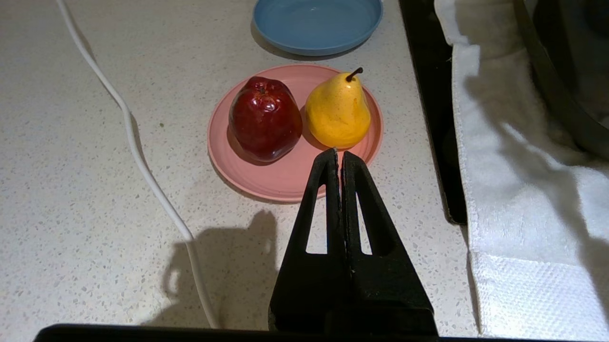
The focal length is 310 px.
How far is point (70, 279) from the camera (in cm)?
28.7
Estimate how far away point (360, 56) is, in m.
0.440
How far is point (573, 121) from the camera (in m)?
0.295
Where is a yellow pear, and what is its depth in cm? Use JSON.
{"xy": [337, 106], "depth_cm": 29.2}
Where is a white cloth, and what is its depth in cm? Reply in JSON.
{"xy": [535, 183], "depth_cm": 30.5}
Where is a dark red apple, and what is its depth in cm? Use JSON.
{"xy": [265, 121], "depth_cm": 28.1}
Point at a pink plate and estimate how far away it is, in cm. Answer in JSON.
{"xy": [273, 181], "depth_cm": 32.6}
